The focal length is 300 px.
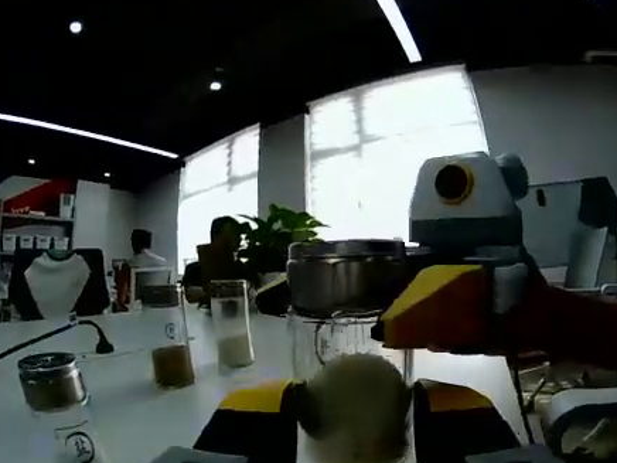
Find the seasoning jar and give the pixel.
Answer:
(355, 411)

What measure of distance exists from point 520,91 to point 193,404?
9.351 ft

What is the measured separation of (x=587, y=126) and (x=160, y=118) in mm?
4754

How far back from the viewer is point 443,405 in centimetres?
7.5

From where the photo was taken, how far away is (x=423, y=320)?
0.073 m

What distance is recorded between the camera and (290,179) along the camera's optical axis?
120.48 inches

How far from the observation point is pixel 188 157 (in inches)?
167.28

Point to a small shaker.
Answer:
(65, 422)

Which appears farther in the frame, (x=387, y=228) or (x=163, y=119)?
(x=163, y=119)

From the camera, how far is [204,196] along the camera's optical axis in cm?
392.6

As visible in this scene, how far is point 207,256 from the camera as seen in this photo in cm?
109.8

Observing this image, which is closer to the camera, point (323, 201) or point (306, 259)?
point (306, 259)

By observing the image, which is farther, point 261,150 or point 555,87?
point 261,150

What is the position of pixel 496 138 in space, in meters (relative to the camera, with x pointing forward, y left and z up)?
(1.986, -1.481, 0.798)

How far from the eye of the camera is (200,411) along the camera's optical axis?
0.238 m

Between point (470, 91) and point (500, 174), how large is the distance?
267.7cm

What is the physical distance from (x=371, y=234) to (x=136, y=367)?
2.368m

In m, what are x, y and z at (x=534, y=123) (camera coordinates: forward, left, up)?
(1.793, -1.777, 0.934)

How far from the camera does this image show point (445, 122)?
2.298 metres
